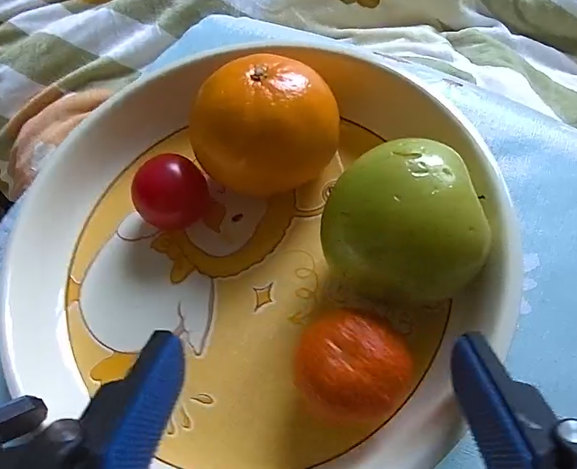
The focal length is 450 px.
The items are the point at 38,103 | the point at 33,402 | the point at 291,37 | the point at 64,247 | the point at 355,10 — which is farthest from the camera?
the point at 38,103

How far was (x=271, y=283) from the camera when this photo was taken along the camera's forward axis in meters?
0.171

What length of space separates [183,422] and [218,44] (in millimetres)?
214

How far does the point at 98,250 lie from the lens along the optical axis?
7.56 inches

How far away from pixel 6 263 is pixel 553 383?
22.0 cm

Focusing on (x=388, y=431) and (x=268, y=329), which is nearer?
(x=388, y=431)

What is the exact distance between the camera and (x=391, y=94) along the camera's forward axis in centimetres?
17.6

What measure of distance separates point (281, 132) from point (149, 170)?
0.058 m

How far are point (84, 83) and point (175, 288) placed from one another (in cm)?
49.7

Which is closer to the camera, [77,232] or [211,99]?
[211,99]

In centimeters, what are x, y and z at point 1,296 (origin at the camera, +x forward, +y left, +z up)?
(15.5, 11.6, -2.5)

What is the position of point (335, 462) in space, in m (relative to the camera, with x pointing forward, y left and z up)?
(0.131, -0.014, -0.073)

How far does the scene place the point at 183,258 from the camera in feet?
0.600

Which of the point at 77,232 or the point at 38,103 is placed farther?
the point at 38,103

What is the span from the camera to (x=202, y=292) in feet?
0.572

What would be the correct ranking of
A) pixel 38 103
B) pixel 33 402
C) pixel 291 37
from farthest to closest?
1. pixel 38 103
2. pixel 291 37
3. pixel 33 402

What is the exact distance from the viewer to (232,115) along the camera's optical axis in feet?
0.510

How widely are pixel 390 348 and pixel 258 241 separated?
76 millimetres

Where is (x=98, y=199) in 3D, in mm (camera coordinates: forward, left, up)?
(201, 91, 16)

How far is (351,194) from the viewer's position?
0.132m

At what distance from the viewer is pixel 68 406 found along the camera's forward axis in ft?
0.480

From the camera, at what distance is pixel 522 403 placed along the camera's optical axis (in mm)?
73

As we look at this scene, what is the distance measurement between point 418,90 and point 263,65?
0.061 metres
